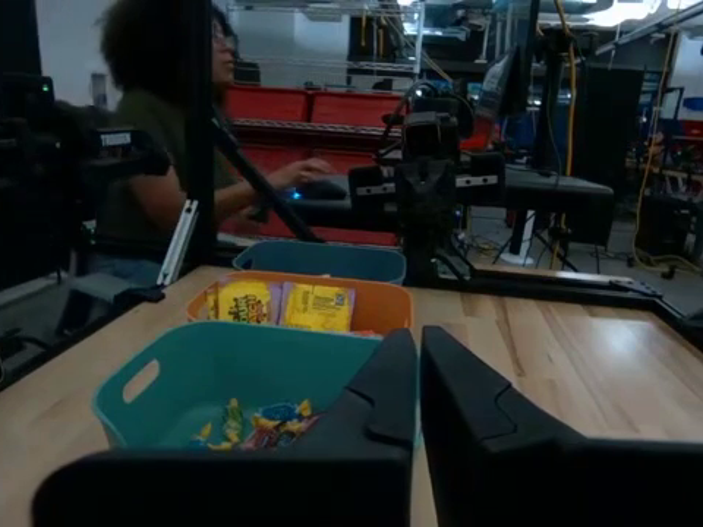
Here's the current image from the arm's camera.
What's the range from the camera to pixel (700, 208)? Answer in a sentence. The range from the camera to pixel (700, 208) is 14 feet.
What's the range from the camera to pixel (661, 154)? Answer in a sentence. The range from the camera to pixel (661, 154) is 15 feet.
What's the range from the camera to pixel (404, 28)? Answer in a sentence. The range from the camera to pixel (404, 28) is 14 feet.
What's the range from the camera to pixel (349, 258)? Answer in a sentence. The range from the camera to pixel (349, 258) is 2 feet.
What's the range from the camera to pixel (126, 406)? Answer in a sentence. The range from the camera to pixel (126, 406) is 1 foot.
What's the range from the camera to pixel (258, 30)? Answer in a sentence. The range from the camera to pixel (258, 30) is 13 feet.
